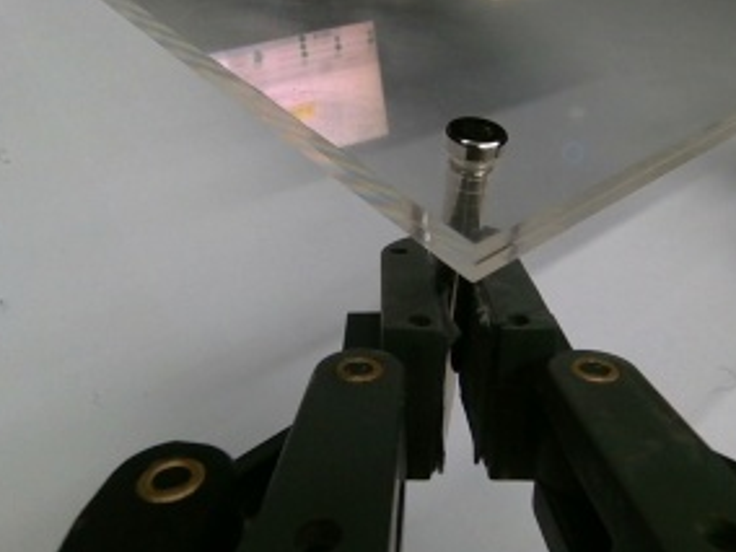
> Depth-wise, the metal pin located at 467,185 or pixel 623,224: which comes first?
the metal pin located at 467,185
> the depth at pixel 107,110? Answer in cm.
19.4 cm
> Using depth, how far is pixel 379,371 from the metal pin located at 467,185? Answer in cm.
3.3 cm
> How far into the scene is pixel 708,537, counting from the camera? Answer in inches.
1.9 in
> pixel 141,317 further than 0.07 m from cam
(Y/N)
Y
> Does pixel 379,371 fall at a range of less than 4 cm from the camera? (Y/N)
N
